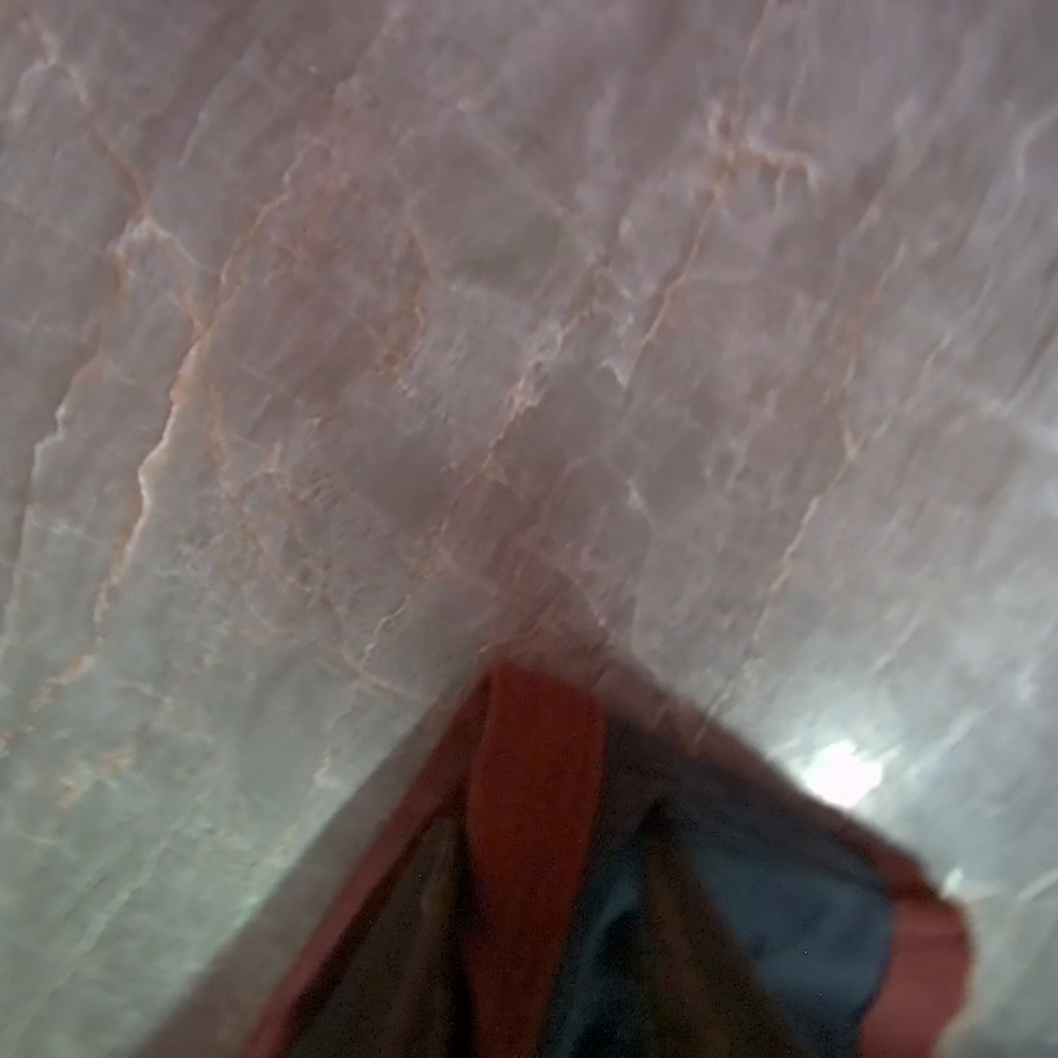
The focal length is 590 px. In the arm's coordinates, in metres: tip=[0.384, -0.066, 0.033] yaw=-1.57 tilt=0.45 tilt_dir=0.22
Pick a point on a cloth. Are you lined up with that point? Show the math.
Cloth: pixel (715, 931)
Spot straight below the gripper: (547, 789)
Gap right in the image: about 0.023 m
Gap up in the image: about 0.005 m (as if seen from straight overhead; perspective puts the point's pixel below the landing spot)
Image right, in the arm's axes = (cos(yaw), sin(yaw)) = (cos(-1.57), sin(-1.57)) = (0.001, -1.000)
Image up, in the arm's axes = (-sin(yaw), cos(yaw)) = (1.000, 0.001)
Move = gap right * image right + gap up * image up = 0.023 * (0.001, -1.000) + 0.005 * (1.000, 0.001) = (0.005, -0.023) m
Target = tip + move = (0.384, -0.066) + (0.005, -0.023) = (0.389, -0.089) m
Distance to move = sqrt(0.005^2 + (-0.023)^2) = 0.024 m
Lined up (within 0.02 m)? 0.024 >= 0.02, so no
